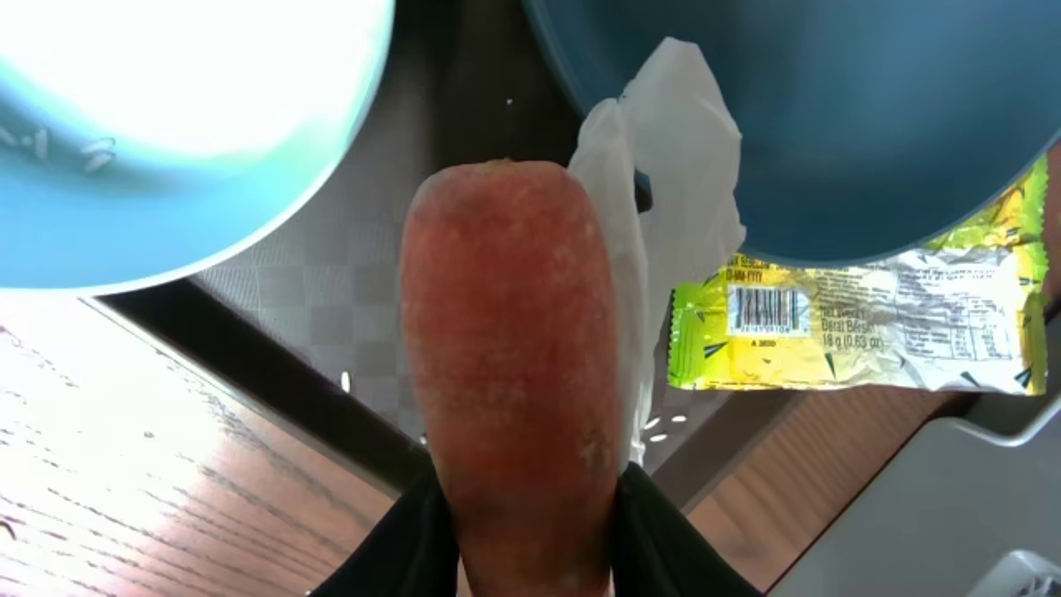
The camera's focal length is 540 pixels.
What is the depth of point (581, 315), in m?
0.069
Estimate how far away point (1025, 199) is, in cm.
18.8
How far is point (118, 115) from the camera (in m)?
0.125
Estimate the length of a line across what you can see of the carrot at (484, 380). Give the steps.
True size ≈ 2.8 cm
Edge pixels: (414, 383), (616, 376)
Size in the image = √((616 - 414)² + (383 - 376)²) = 202 px
